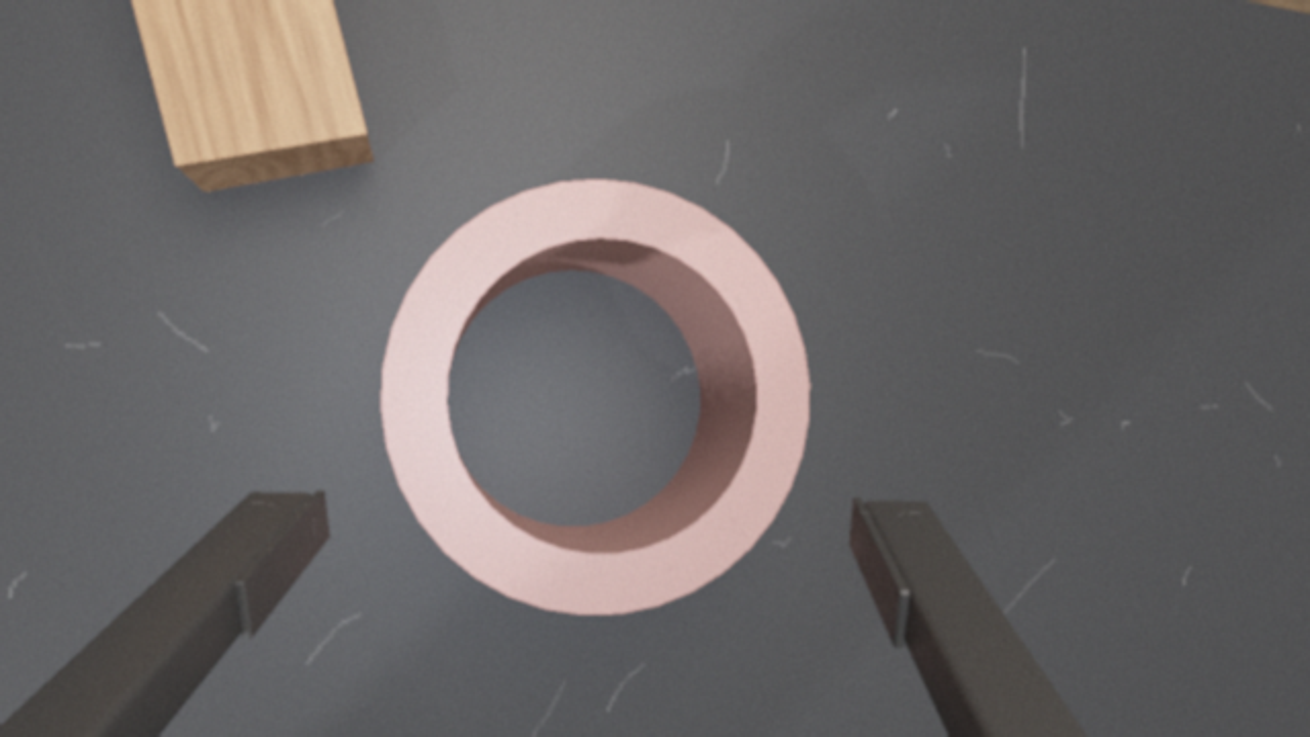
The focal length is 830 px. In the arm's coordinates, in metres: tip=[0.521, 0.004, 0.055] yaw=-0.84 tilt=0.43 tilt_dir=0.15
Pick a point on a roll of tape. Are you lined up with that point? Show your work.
Roll of tape: at (731, 379)
Spot straight below the gripper: (530, 474)
Error right in the picture: about 0.051 m
Error up in the picture: about 0.028 m
Picture right, in the arm's axes = (cos(yaw), sin(yaw)) = (cos(-0.84), sin(-0.84)) = (0.667, -0.745)
Picture up, in the arm's axes = (-sin(yaw), cos(yaw)) = (0.745, 0.667)
Move = error right * picture right + error up * picture up = 0.051 * (0.667, -0.745) + 0.028 * (0.745, 0.667) = (0.055, -0.019) m
Target = tip + move = (0.521, 0.004) + (0.055, -0.019) = (0.576, -0.015) m
Distance to move = sqrt(0.055^2 + (-0.019)^2) = 0.058 m
Lined up (within 0.02 m)? 0.058 >= 0.02, so no
